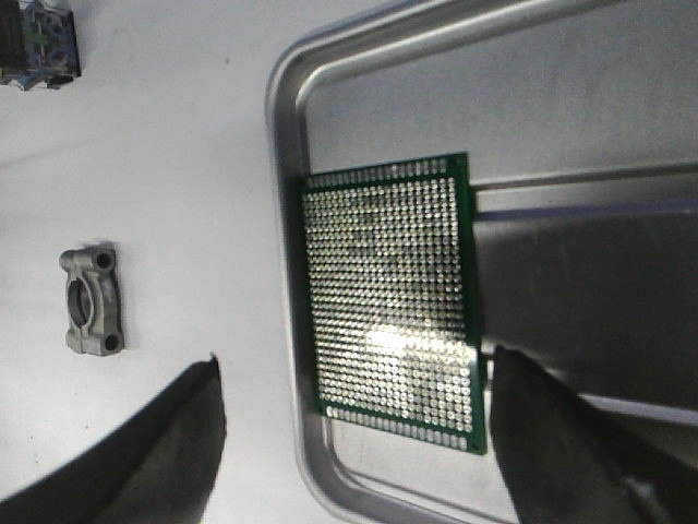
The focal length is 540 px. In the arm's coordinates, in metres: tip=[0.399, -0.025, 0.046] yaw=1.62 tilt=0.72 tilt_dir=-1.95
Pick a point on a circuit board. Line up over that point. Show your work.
Circuit board: at (394, 306)
Going straight down, the gripper lands at: (444, 357)
Offset right in the image ≈ -0.015 m
Offset up in the image ≈ 0.012 m
Image right, in the arm's axes = (cos(yaw), sin(yaw)) = (cos(1.62), sin(1.62)) = (-0.049, 0.999)
Image up, in the arm's axes = (-sin(yaw), cos(yaw)) = (-0.999, -0.049)
Move = offset right * image right + offset up * image up = -0.015 * (-0.049, 0.999) + 0.012 * (-0.999, -0.049) = (-0.011, -0.016) m
Target = tip + move = (0.399, -0.025) + (-0.011, -0.016) = (0.388, -0.041) m
Distance to move = sqrt((-0.011)^2 + (-0.016)^2) = 0.019 m
Lined up already (within 0.02 m)? 0.019 < 0.02, so yes
